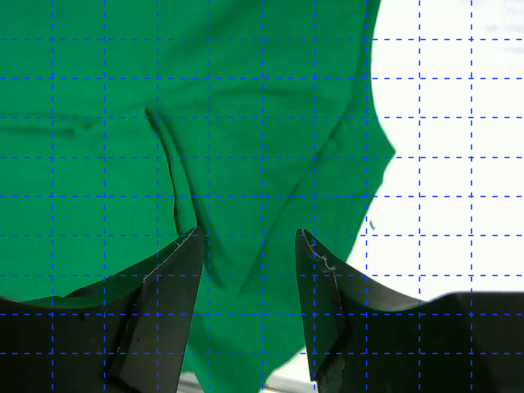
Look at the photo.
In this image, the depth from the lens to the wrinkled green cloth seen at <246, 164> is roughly nine inches.
